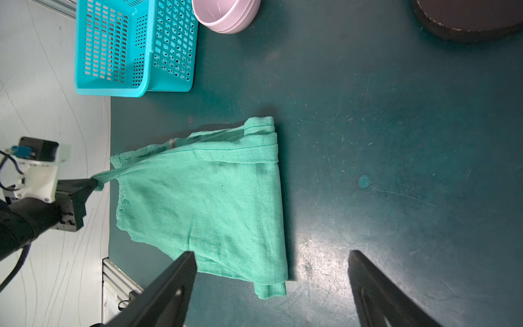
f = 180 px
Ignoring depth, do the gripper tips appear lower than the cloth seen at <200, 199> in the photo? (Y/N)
Y
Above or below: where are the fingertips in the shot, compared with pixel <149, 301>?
above
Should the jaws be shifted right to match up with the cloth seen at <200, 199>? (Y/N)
N
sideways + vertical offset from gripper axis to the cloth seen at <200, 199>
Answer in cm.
12.2 centimetres left, 12.9 centimetres down
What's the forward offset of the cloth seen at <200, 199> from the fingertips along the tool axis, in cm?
~21.8 centimetres
